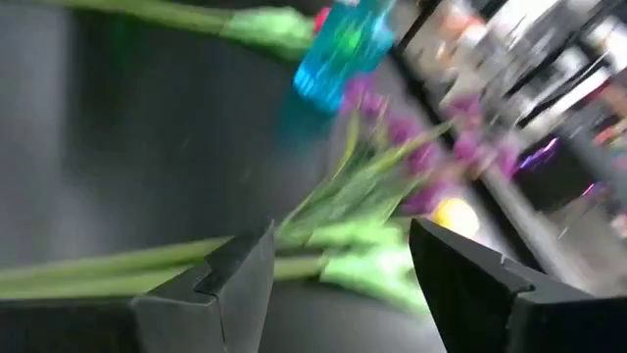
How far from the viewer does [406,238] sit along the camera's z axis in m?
0.227

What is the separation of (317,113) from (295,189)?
98mm

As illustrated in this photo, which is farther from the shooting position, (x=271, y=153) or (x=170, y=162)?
(x=271, y=153)

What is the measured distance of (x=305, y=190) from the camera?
0.754 ft

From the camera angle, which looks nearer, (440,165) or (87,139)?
(87,139)

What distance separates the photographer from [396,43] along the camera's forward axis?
18.99 inches

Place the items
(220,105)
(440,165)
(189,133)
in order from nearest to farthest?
1. (189,133)
2. (220,105)
3. (440,165)

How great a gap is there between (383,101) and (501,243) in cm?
19.6

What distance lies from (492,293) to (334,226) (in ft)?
0.487

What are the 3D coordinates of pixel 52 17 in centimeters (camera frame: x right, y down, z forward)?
(-17.9, -10.6, 21.0)

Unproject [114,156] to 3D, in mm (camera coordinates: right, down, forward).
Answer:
(-114, -11, 175)

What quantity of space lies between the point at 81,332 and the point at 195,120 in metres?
0.201

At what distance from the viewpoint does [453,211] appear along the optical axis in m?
0.260

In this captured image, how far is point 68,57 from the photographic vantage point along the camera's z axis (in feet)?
0.650

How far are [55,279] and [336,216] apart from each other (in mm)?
148

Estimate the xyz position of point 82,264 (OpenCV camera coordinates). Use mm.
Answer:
(-105, 39, 139)

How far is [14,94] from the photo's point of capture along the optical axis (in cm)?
16.8

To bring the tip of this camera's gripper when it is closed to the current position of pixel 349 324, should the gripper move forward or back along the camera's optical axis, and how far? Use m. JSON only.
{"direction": "forward", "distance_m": 0.077}

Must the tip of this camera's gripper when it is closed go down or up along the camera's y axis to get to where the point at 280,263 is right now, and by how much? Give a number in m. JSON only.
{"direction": "down", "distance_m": 0.031}

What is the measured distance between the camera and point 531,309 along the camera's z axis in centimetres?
5.5

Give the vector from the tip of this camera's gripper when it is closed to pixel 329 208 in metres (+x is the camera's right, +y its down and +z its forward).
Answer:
(-0.004, 0.003, 0.104)

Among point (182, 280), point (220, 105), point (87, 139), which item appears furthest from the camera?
point (220, 105)

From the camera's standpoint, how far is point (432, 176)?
26.6 centimetres

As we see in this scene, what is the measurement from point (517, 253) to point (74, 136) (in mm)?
380

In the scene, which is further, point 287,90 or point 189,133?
point 287,90

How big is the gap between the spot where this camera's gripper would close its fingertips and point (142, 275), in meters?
0.104

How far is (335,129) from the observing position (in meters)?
0.292
